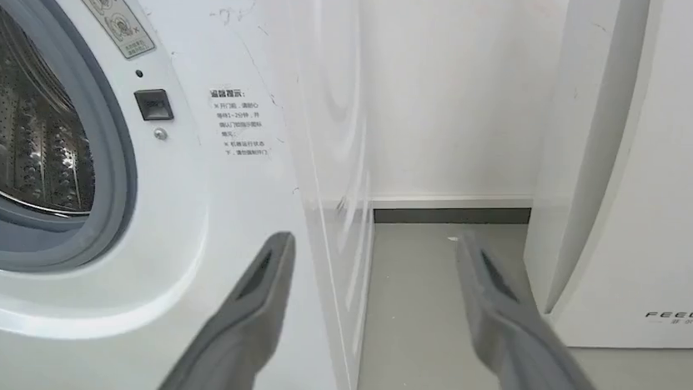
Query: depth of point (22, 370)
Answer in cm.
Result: About 50.9 cm from the camera.
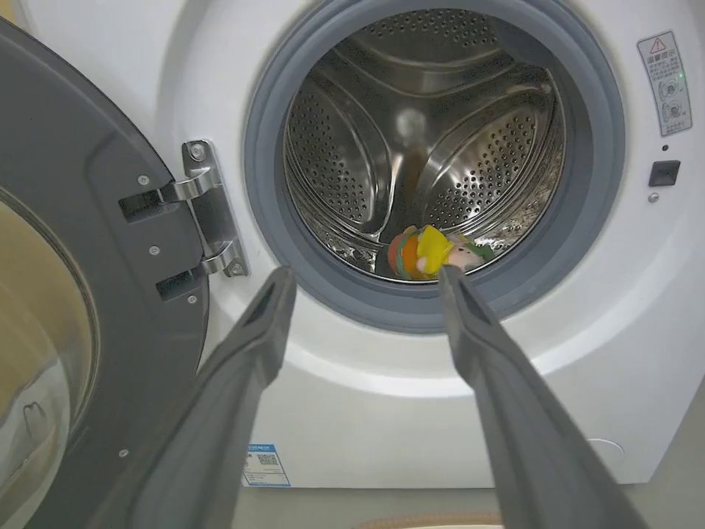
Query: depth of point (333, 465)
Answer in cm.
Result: About 52.3 cm from the camera.
